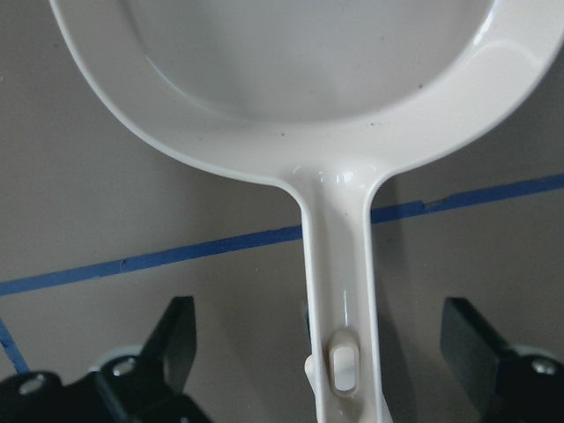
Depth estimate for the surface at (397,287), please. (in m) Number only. 0.264
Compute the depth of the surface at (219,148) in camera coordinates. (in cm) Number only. 20.5
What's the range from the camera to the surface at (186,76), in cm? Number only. 21.5
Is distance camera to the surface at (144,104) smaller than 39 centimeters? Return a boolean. True
